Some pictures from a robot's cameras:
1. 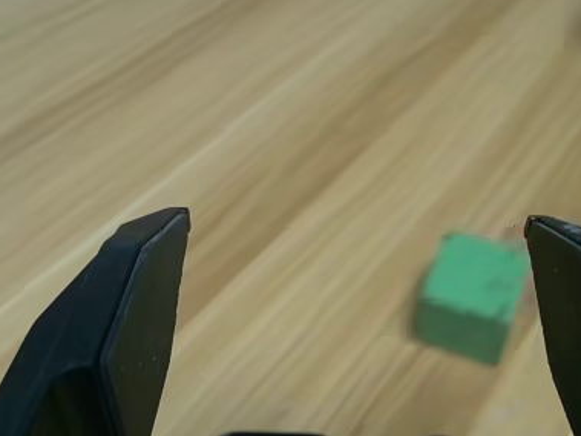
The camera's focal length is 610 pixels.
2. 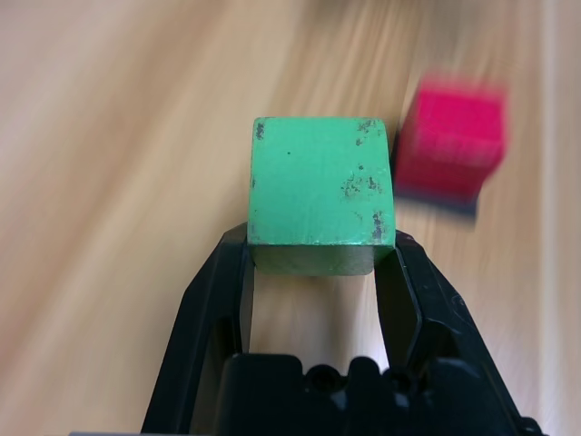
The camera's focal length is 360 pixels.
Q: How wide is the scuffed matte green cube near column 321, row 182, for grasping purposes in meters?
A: 0.038 m
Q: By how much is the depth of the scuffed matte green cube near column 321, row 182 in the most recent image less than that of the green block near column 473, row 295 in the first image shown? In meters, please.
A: 0.156 m
